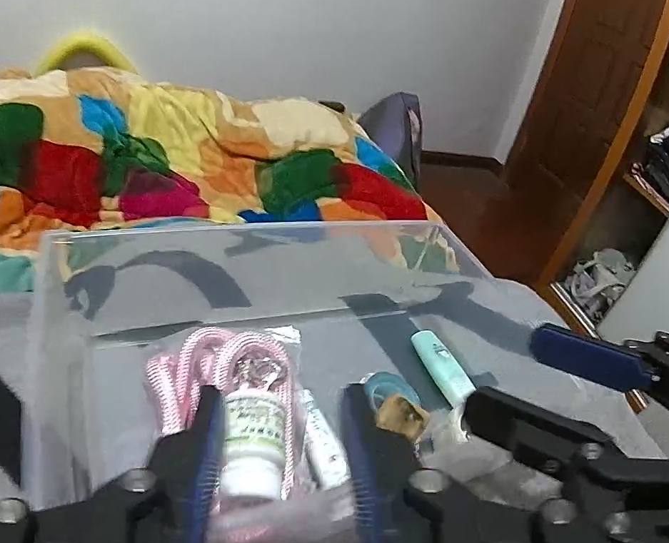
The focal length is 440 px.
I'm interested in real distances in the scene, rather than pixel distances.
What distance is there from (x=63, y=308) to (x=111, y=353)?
0.149ft

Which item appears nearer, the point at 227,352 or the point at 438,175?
the point at 227,352

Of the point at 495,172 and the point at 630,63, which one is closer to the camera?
the point at 630,63

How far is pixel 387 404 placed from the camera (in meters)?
0.209

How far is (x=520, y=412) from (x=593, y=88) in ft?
7.487

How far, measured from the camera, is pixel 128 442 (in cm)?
19.3

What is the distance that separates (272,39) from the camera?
1.533 m

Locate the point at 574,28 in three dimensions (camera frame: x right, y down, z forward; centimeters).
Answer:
(128.9, -126.1, 178.7)

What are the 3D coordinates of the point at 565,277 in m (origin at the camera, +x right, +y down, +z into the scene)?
(0.878, 0.017, 1.501)

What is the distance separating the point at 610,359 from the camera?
0.156 m

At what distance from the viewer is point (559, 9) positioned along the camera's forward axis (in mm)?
1824

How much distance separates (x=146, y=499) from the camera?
0.221ft

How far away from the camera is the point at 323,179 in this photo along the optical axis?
2.392 feet

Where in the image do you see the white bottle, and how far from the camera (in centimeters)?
(251, 448), 15.8 centimeters

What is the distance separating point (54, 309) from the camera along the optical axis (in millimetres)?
176

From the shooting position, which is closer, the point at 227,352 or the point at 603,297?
the point at 227,352

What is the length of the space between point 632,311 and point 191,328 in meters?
1.436
